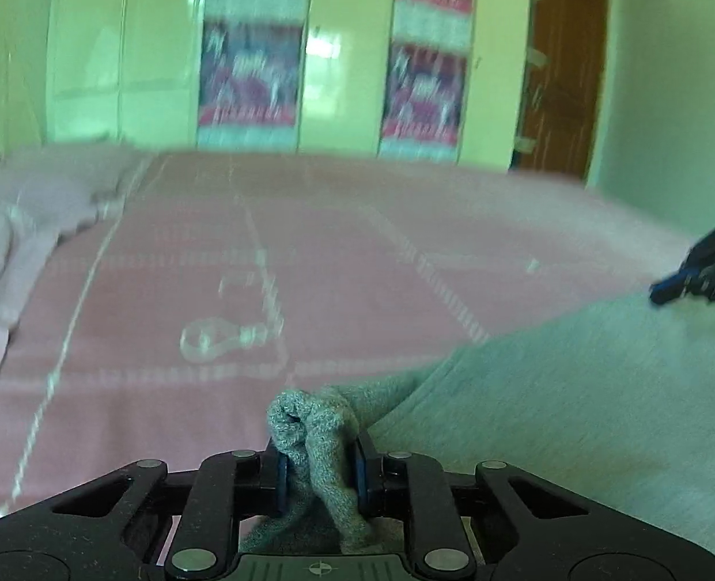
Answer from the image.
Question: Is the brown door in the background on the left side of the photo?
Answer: No, the brown door is on the right side.

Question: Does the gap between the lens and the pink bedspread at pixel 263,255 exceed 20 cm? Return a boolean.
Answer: True

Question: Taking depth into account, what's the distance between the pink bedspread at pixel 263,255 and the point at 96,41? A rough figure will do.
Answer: 144 cm

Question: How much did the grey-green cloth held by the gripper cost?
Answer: The photo can't show what the cloth cost, so I can't tell.

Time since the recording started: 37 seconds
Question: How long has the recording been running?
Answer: 37 seconds

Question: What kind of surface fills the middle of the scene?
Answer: It is a broad, fabric-covered surface in a pinkish colour with pale line patterns, like a bed.

